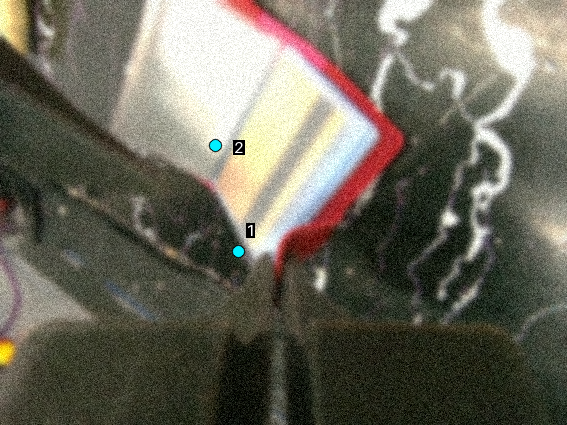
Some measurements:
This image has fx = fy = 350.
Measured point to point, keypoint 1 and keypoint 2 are 7.1 centimeters apart.
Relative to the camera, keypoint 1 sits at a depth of 23.1 centimeters.
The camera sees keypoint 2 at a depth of 20.4 centimeters.
